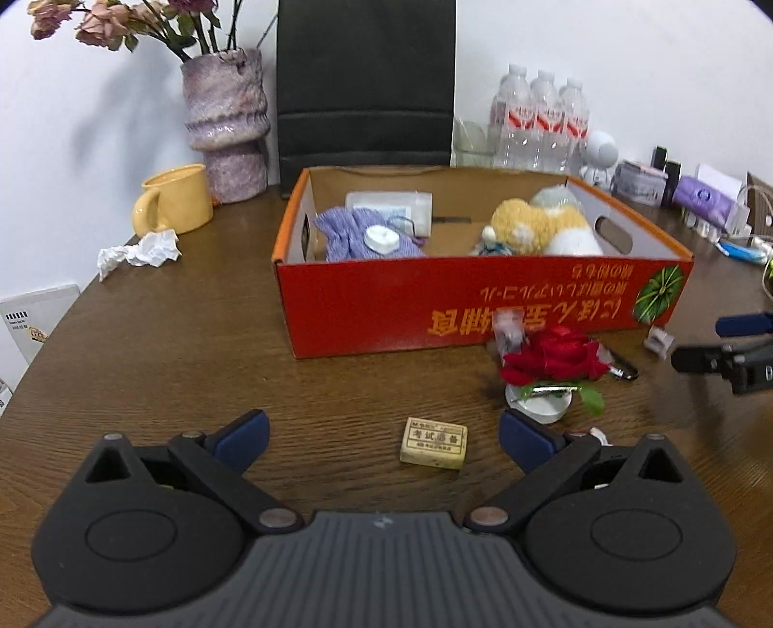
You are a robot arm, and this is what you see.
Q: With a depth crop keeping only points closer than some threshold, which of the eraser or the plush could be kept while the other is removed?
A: the eraser
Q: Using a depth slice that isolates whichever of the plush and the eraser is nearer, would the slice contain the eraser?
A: yes
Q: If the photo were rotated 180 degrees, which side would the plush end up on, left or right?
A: left
